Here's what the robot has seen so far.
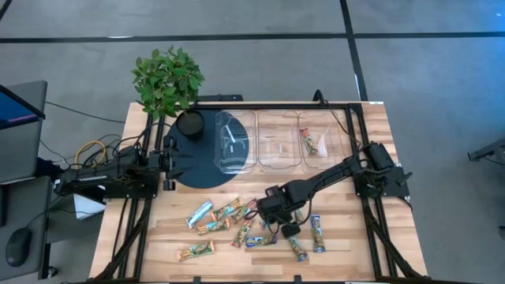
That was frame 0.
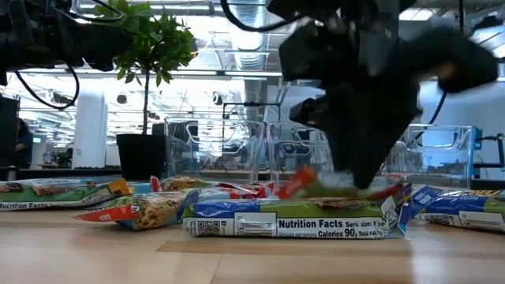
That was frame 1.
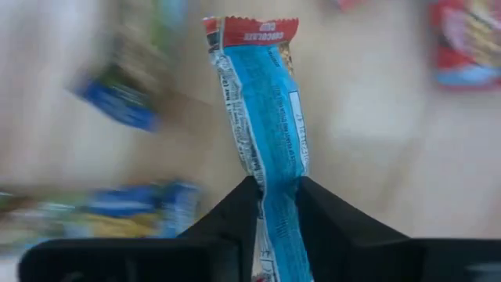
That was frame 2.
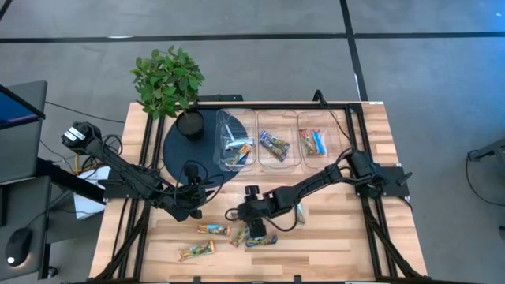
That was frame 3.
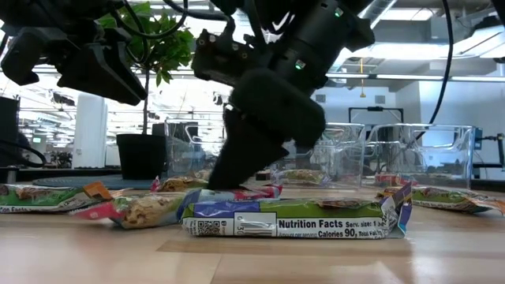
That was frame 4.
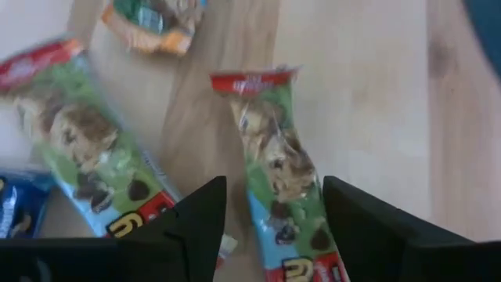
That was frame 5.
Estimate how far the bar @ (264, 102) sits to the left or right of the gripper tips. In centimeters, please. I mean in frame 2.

0.5 cm left

